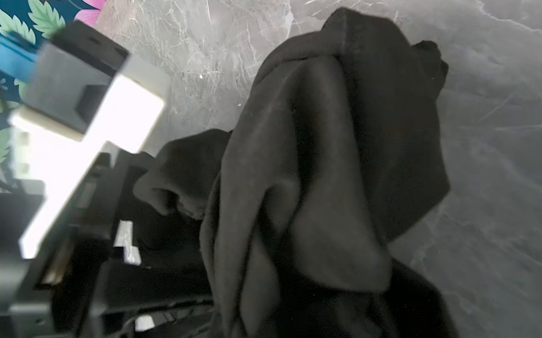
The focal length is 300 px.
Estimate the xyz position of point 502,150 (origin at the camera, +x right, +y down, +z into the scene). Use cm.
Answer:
(14.5, -1.2, 20.7)

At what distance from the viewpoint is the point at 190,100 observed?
0.34 m

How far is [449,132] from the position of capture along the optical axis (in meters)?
0.22

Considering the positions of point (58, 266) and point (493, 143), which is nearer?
point (58, 266)

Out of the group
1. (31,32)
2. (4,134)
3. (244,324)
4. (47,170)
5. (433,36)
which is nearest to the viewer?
(244,324)

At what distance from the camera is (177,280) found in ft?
0.47

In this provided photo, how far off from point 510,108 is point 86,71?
9.62 inches

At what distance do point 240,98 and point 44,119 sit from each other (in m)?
0.21

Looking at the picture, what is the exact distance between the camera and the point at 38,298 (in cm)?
11.4

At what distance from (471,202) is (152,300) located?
0.647 feet

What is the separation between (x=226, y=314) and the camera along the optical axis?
0.09 meters

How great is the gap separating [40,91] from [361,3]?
0.26 meters

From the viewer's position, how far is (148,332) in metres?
0.16

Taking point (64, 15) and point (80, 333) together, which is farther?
point (64, 15)

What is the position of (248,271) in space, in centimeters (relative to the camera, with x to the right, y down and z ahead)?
(-0.6, 2.6, 8.6)

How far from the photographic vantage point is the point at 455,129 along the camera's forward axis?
22.0cm

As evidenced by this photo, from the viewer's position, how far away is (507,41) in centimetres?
21.5

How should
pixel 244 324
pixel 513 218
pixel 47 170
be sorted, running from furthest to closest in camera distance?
1. pixel 513 218
2. pixel 47 170
3. pixel 244 324

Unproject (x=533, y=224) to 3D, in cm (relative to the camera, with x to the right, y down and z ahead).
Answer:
(15.1, 2.9, 19.5)

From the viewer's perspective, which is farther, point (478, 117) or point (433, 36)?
point (433, 36)

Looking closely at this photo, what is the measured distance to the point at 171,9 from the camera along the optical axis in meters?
0.39

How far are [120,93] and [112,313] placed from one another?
8.7 centimetres
